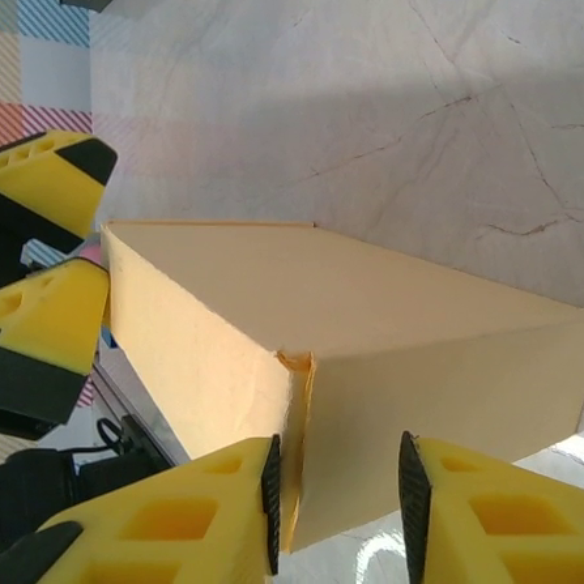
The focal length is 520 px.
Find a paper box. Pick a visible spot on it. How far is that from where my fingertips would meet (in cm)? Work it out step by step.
Where the fingertips would meet: pixel (343, 465), depth: about 9.3 cm
Paper box: pixel (331, 341), depth: about 10.0 cm
Forward = object depth - fingertip depth = 10.0 - 9.3 = 0.7 cm
Right of the fingertips: about -0.2 cm
Down from the fingertips: about -2.2 cm
Distance = sqrt(forward^2 + right^2 + down^2) = sqrt(0.7^2 + (-0.2)^2 + (-2.2)^2) = 2.3 cm
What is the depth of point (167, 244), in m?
0.18
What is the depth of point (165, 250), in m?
0.17
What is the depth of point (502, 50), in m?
0.17
